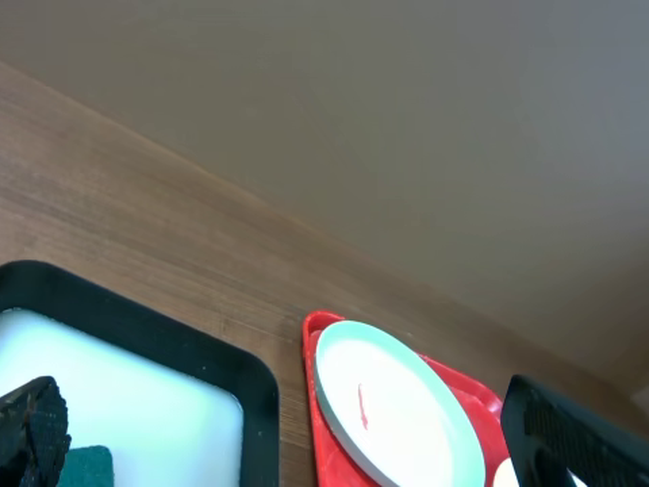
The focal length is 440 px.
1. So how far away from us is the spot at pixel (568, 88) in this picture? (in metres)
0.595 m
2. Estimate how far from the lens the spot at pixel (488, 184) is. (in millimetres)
660 mm
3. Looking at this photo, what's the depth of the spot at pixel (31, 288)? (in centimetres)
25.1 cm
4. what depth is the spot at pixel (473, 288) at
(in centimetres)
77.2 cm
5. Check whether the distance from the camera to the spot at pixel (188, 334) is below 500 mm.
yes
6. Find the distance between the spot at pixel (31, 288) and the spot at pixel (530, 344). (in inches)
32.6 in
